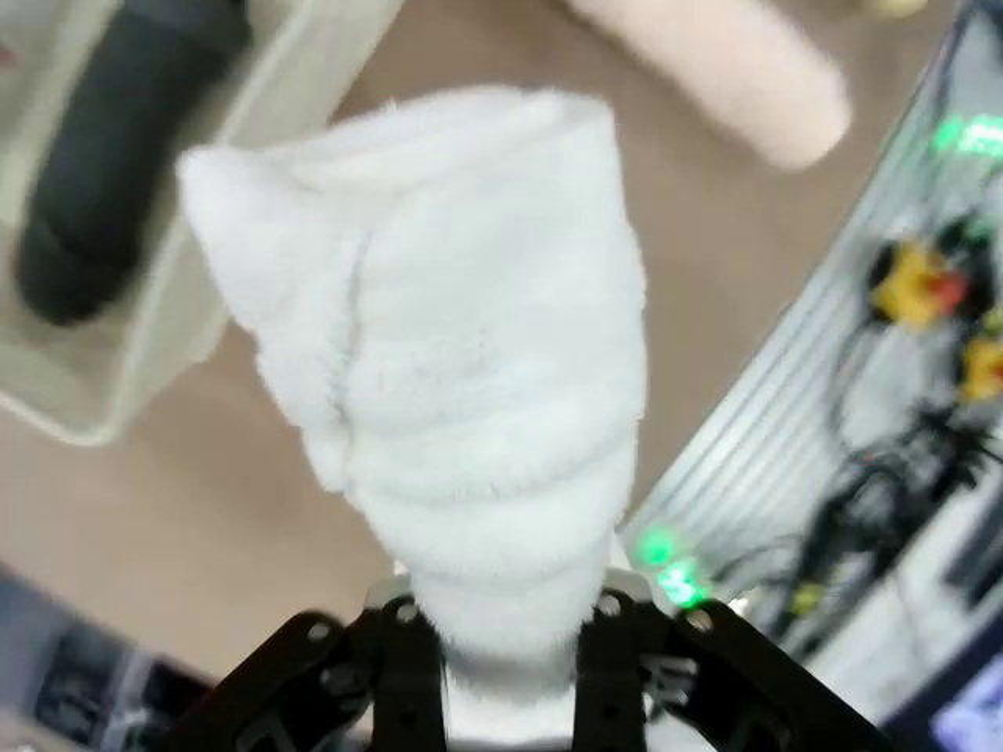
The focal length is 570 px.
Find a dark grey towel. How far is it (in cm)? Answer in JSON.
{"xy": [116, 149], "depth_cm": 22.0}
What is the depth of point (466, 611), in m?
0.098
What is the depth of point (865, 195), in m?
0.514
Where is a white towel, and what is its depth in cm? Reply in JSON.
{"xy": [472, 347], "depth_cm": 7.6}
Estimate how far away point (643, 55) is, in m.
0.292
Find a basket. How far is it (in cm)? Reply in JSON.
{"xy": [149, 353], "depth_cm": 21.4}
